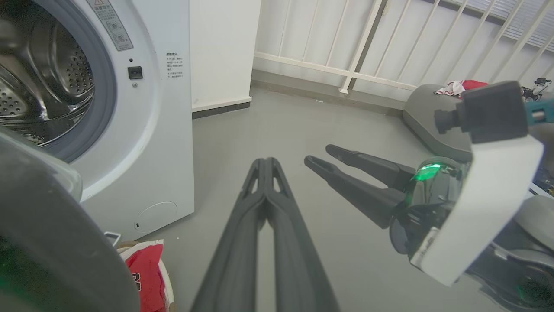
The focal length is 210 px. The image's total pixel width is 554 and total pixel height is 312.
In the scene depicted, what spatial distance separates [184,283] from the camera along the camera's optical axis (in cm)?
54.6

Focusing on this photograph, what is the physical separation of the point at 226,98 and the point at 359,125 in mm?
943

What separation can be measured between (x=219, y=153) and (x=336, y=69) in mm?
1330

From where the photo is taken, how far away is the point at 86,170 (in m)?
0.41

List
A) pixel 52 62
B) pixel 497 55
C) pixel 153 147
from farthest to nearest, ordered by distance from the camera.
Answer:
pixel 497 55 > pixel 52 62 > pixel 153 147

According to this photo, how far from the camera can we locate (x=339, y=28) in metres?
1.65

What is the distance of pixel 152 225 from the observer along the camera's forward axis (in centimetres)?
59.5

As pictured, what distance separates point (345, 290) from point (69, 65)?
1030mm

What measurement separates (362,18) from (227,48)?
1.13 metres

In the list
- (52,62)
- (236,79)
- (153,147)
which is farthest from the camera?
(236,79)

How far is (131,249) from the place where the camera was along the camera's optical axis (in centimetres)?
44.1

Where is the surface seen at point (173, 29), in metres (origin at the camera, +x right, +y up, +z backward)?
(-0.174, 0.208, -0.363)

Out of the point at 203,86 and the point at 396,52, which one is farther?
the point at 396,52

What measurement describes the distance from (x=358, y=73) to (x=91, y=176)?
6.165ft

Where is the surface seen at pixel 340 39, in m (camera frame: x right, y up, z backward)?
(0.537, 0.895, -1.701)

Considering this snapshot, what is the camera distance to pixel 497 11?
135.0 centimetres

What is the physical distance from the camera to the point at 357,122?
5.085 ft

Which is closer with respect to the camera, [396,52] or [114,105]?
[114,105]

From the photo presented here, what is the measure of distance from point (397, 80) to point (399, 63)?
0.15 meters

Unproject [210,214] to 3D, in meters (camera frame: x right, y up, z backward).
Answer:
(-0.219, -0.221, -0.724)

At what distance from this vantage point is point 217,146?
3.365 feet

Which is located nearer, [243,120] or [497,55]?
[243,120]

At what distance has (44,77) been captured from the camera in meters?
0.56
